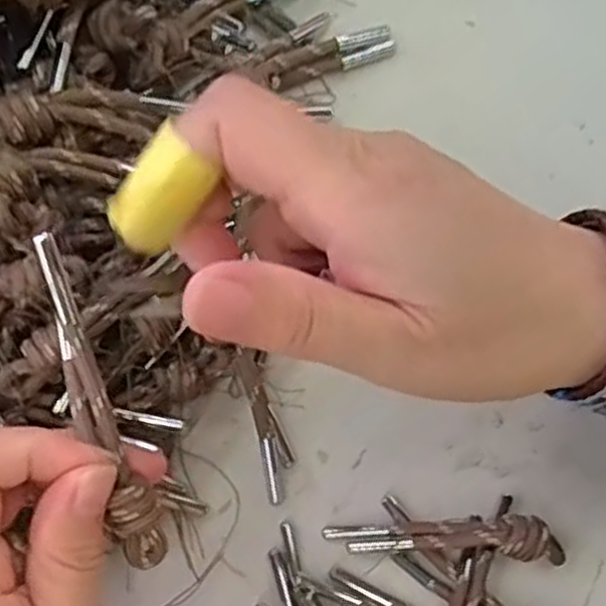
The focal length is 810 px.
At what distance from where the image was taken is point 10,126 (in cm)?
28.4

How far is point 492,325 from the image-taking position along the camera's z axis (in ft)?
0.656

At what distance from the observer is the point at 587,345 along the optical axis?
204 millimetres

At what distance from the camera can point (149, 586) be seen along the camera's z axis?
0.924 feet

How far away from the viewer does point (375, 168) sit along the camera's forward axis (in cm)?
19.7

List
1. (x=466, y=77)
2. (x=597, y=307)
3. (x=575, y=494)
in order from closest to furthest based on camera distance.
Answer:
(x=597, y=307) < (x=575, y=494) < (x=466, y=77)

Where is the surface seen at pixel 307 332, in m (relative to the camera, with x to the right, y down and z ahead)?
(0.001, 0.008, 0.187)

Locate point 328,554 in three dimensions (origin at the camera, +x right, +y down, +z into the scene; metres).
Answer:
(0.009, 0.091, 0.281)

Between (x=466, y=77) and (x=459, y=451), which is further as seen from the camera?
(x=466, y=77)

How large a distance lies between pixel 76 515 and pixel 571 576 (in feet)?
0.571

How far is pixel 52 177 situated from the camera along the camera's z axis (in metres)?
0.286

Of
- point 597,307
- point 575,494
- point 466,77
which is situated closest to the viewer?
point 597,307

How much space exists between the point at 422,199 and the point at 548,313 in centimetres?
4.2

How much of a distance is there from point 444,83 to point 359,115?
0.038 meters

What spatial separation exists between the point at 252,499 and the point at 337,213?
138mm

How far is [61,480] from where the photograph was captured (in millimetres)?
208

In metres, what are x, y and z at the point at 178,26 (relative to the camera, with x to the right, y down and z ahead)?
(-0.046, -0.100, 0.333)

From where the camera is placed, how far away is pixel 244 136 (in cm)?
19.4

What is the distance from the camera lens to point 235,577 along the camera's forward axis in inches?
11.09

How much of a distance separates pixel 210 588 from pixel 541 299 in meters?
0.160

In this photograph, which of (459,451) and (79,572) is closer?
(79,572)
